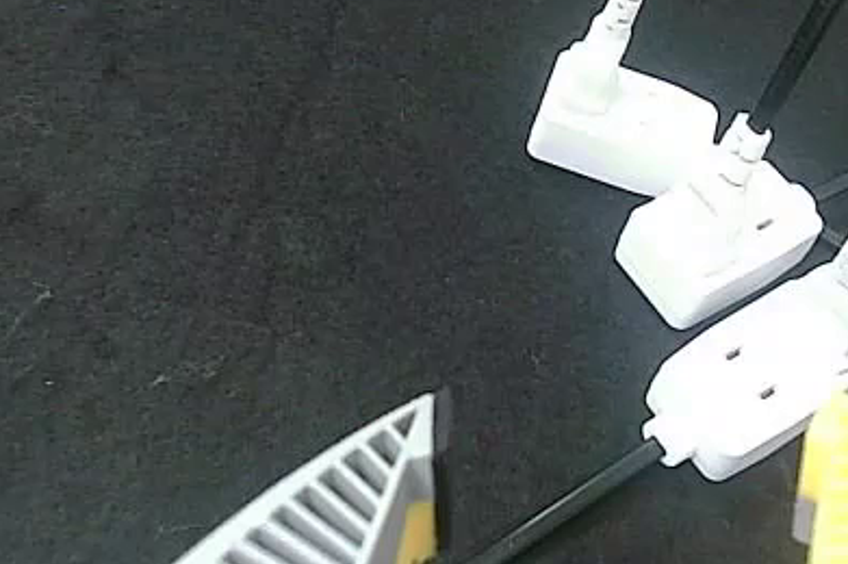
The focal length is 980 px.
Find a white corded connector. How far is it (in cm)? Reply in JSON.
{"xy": [731, 226], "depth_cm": 24.2}
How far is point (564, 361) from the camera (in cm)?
24.0
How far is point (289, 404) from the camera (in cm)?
22.2
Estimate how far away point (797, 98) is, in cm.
30.6
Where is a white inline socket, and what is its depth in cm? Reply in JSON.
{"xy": [747, 385], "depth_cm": 22.2}
